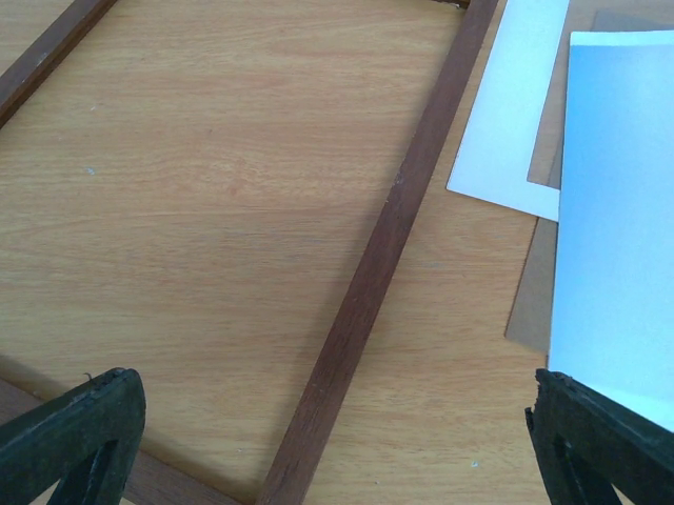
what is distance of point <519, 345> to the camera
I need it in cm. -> 24.0 cm
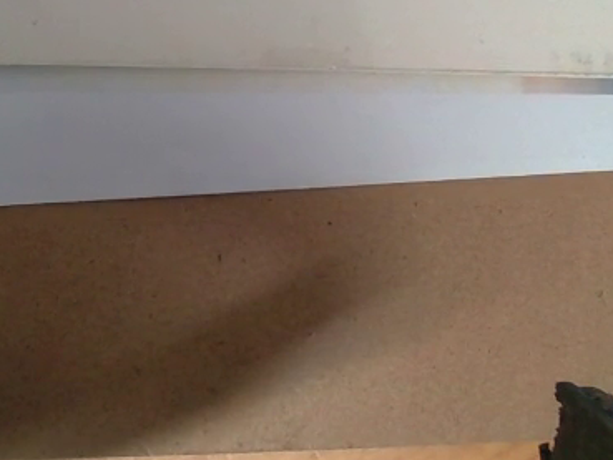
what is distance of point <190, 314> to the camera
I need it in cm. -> 11.1 cm
